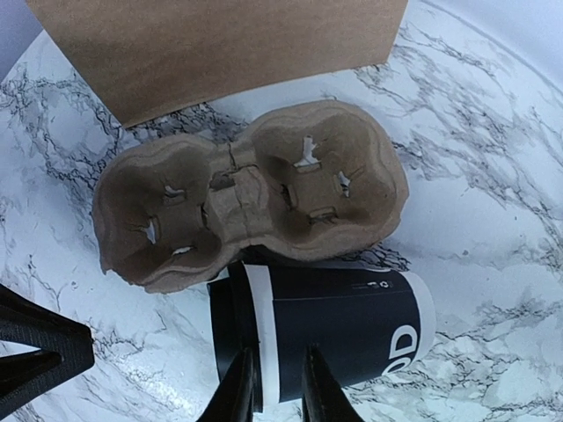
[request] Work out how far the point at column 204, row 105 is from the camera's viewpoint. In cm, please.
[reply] ~25.4 centimetres.
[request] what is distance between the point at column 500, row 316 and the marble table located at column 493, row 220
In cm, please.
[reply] ~8.7 centimetres.
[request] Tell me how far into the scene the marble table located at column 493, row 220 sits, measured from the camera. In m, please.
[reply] ~0.224 metres.
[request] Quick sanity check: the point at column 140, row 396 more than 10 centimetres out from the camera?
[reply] Yes.
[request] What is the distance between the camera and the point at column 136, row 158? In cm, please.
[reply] ~19.9 centimetres.
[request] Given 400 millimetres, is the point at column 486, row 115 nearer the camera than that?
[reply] Yes.
